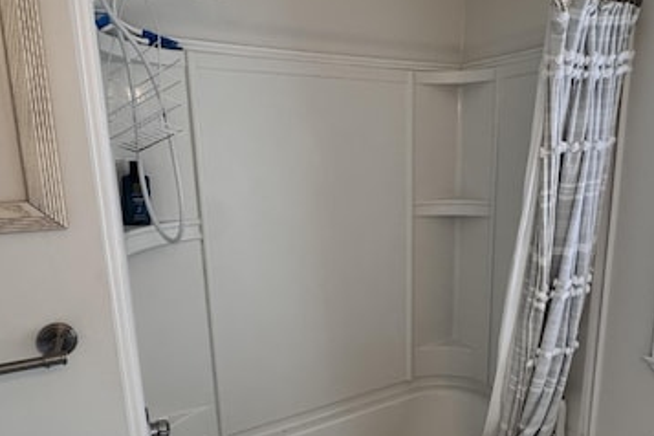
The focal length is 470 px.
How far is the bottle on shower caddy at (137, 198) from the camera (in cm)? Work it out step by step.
Edges: (135, 161), (135, 227)
True size: about 20.9 cm
Apparent size = 227 - 161 = 66 px
Depth = focal length * true size / apparent size = 470 * 20.9 / 66 = 148.8 cm
